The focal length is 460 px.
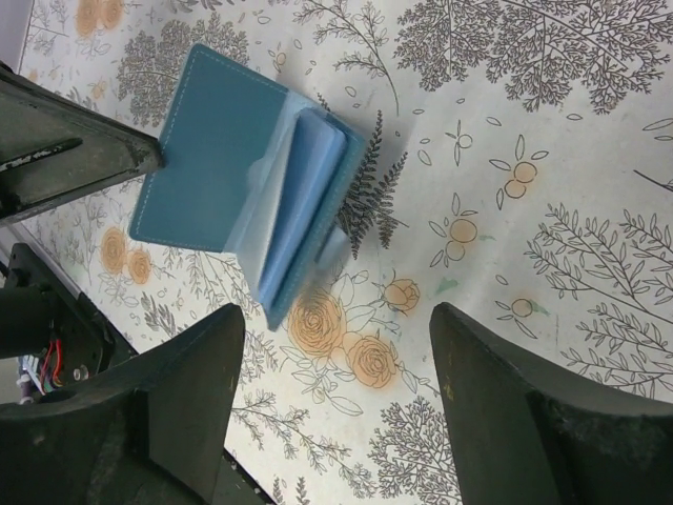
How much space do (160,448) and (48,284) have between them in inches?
16.30

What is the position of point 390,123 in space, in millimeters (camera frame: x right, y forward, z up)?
(28, 233, 66)

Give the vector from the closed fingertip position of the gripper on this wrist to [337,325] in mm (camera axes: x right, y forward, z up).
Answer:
(0, 101, -20)

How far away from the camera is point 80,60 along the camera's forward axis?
1.362 feet

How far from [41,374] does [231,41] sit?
1.212 ft

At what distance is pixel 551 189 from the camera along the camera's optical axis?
190mm

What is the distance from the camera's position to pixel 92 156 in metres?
0.22

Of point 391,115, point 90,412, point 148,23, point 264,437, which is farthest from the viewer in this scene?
point 148,23

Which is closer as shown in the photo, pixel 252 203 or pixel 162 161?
pixel 162 161

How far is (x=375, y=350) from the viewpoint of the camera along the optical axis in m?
0.24

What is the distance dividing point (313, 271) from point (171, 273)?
0.426 ft

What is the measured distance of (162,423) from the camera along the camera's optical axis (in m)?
0.08

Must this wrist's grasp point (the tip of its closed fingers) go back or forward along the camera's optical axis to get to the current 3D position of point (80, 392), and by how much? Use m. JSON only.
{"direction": "back", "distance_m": 0.072}

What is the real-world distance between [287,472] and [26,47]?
0.51 m

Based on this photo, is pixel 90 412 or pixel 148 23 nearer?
pixel 90 412

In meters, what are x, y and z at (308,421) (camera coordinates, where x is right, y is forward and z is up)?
(-0.016, 0.260, -0.097)

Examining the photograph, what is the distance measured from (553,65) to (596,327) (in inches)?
4.33

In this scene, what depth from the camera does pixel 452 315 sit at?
12.7 centimetres

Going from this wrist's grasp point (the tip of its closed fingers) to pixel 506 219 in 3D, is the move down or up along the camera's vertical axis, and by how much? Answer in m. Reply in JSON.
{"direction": "up", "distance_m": 0.035}

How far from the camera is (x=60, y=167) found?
0.21 metres

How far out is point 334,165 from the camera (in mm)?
204

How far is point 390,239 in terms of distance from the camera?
23.3 centimetres

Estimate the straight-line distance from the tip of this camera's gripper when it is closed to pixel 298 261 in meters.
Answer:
0.07

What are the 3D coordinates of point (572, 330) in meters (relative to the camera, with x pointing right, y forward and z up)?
(0.097, 0.185, -0.032)

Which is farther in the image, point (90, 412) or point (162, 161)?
point (162, 161)

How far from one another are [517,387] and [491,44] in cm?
17.7

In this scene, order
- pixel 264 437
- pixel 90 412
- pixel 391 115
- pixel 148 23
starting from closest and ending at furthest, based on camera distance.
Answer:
pixel 90 412 < pixel 391 115 < pixel 264 437 < pixel 148 23
